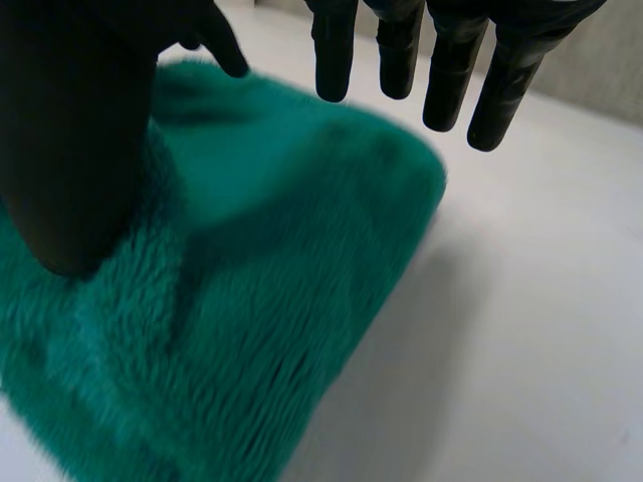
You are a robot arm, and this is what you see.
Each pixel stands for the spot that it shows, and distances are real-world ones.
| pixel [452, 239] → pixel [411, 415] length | 16.8 centimeters. |
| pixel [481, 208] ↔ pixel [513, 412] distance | 20.0 centimeters. |
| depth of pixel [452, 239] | 36.5 centimeters. |
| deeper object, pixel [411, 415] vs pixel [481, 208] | Pixel [481, 208]. |
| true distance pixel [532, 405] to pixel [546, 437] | 2.0 centimeters. |
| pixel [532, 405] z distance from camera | 26.5 centimeters. |
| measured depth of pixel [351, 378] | 27.8 centimeters. |
